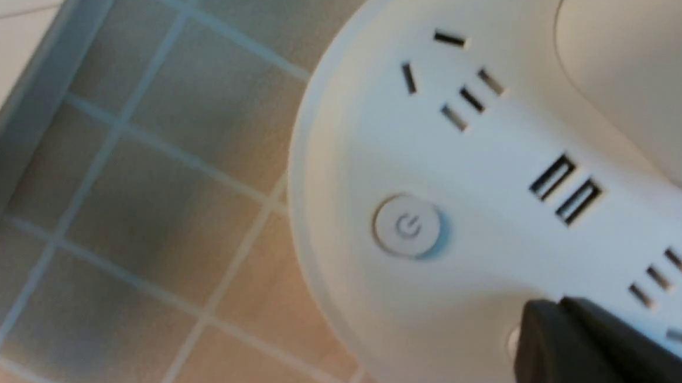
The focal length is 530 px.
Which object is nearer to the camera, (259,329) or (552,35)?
(552,35)

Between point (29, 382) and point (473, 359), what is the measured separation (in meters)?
0.121

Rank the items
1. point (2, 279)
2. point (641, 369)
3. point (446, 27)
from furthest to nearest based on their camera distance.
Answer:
point (2, 279) > point (446, 27) > point (641, 369)

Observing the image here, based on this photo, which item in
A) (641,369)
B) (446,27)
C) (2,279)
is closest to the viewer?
(641,369)

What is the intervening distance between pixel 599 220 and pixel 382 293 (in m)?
0.054

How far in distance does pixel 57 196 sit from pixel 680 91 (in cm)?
15.2

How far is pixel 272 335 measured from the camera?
0.498ft

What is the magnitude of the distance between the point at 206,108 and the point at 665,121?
11.3 cm

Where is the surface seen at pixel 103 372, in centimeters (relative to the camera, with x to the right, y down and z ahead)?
(-6.6, 5.1, 15.0)

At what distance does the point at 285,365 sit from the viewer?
15.2 cm

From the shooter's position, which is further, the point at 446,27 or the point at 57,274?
the point at 57,274

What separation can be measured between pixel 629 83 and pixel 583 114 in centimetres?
1.6

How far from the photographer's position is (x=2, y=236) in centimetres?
14.9

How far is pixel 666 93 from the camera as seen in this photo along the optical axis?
101mm

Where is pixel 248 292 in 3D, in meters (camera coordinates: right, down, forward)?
(-0.026, 0.029, 0.152)

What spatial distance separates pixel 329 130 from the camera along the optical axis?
0.404ft

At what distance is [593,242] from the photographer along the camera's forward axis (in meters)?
0.123

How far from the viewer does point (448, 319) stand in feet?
0.401

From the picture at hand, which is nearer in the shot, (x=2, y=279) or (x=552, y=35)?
(x=552, y=35)

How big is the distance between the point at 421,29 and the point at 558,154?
4.3cm

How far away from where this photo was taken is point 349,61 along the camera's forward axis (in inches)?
4.86

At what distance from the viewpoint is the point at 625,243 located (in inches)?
4.85

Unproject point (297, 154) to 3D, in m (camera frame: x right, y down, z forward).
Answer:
(-0.010, -0.009, 0.125)
